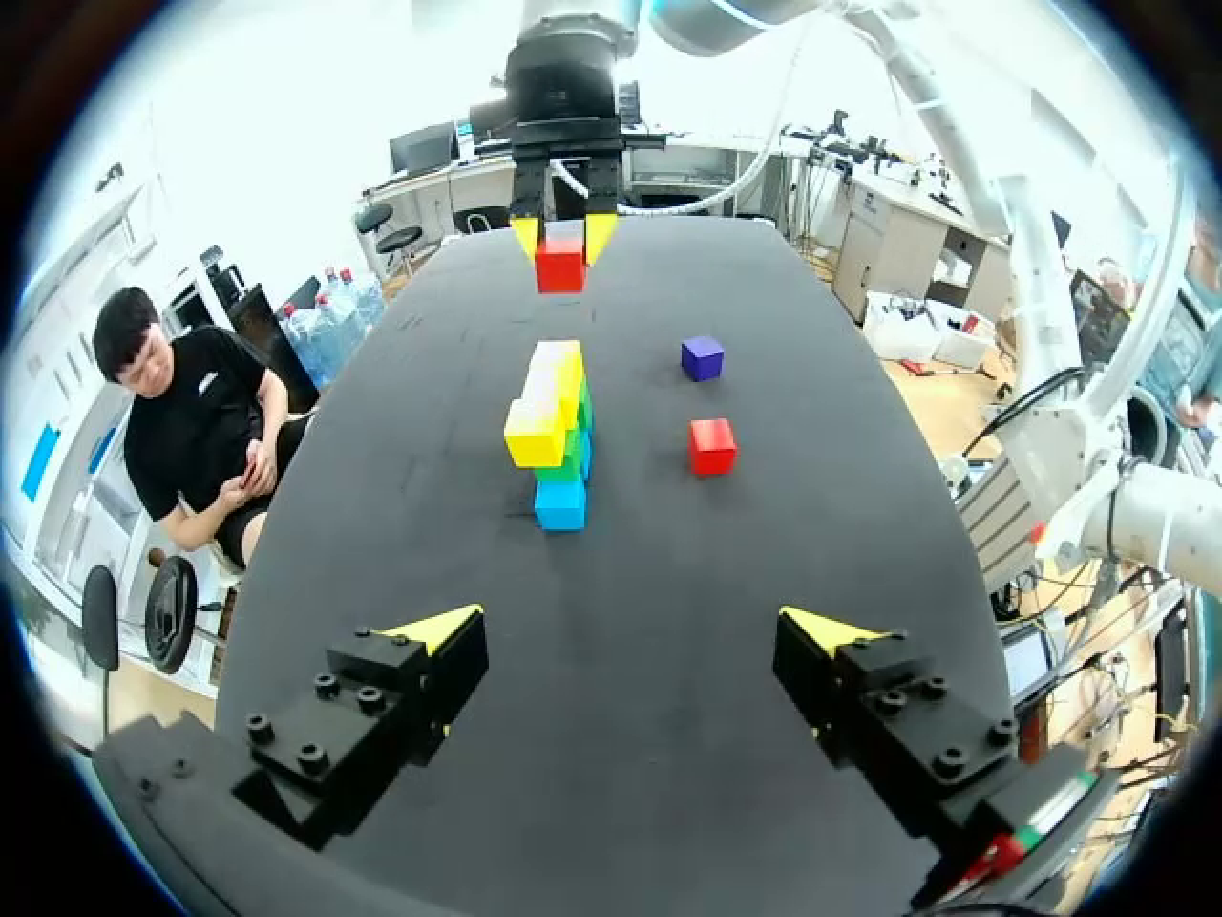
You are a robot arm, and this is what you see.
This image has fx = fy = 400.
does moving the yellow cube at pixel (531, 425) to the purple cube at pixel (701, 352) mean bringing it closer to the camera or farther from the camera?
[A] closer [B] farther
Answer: B
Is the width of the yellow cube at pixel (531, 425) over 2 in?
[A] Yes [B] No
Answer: B
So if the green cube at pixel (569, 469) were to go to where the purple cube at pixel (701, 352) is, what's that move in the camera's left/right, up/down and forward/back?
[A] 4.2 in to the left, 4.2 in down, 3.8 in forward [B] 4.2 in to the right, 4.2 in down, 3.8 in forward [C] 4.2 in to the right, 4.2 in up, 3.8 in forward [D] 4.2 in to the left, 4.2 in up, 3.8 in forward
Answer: C
